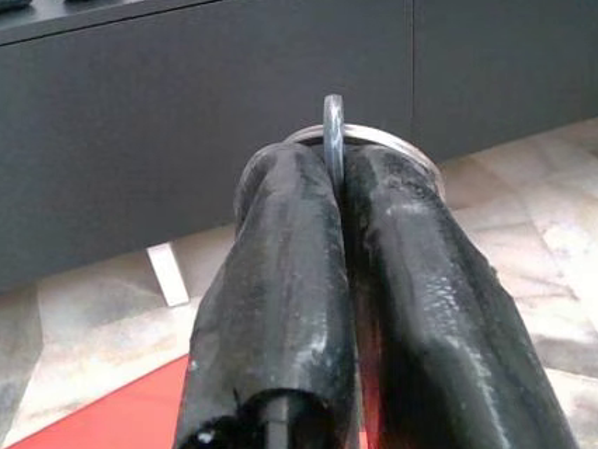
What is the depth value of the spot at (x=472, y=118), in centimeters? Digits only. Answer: 86.9
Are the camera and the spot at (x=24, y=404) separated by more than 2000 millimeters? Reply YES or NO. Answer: NO
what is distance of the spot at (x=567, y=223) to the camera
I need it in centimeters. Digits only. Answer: 106.7
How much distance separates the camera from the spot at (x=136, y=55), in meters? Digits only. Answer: 0.669
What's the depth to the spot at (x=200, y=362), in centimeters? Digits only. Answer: 6.2
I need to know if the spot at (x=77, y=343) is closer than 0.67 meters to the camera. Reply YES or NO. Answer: NO
